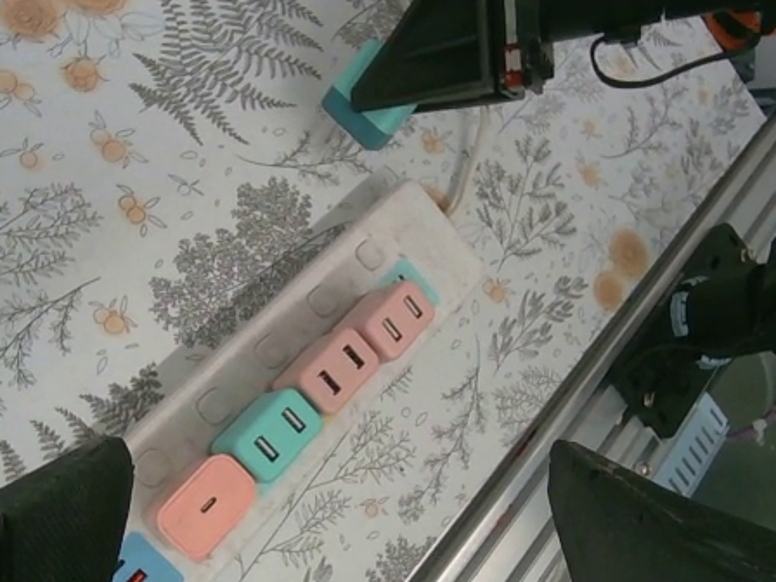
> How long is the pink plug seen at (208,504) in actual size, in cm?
~4.1cm
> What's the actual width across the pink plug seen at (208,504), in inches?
~1.1in
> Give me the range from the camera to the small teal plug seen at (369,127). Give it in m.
~0.393m
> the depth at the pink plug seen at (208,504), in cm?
~28.4cm
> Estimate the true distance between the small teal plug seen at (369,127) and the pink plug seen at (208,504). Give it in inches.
~9.3in
